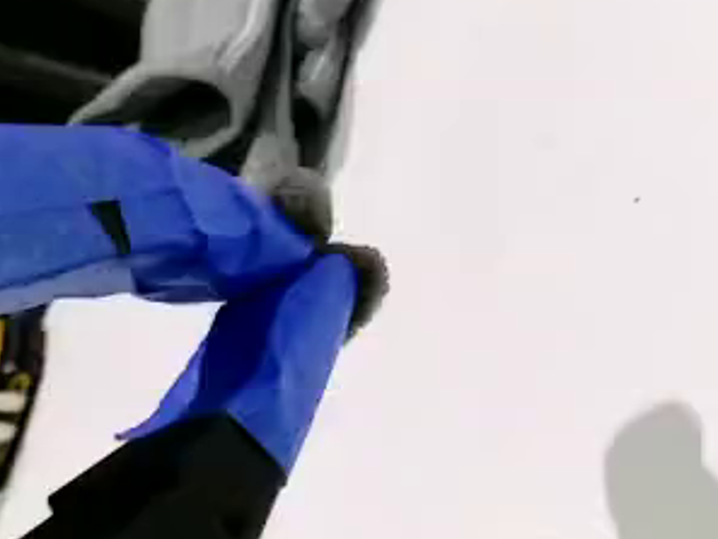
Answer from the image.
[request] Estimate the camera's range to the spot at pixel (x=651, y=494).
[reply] about 13.3 cm
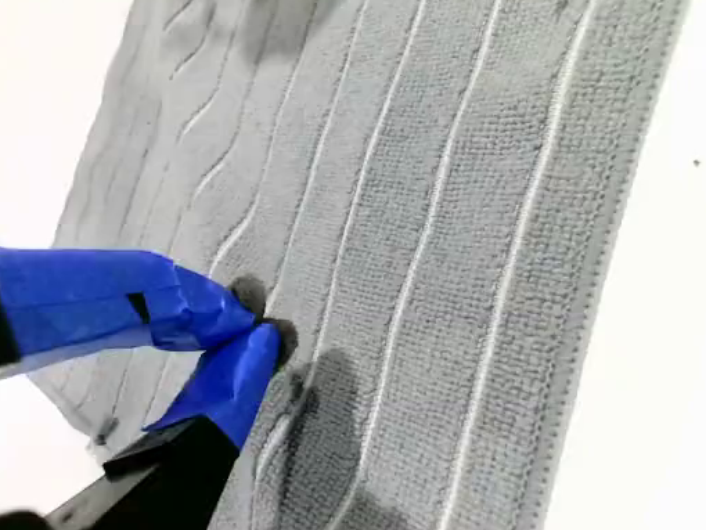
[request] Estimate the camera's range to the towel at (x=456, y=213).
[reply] about 12.2 cm
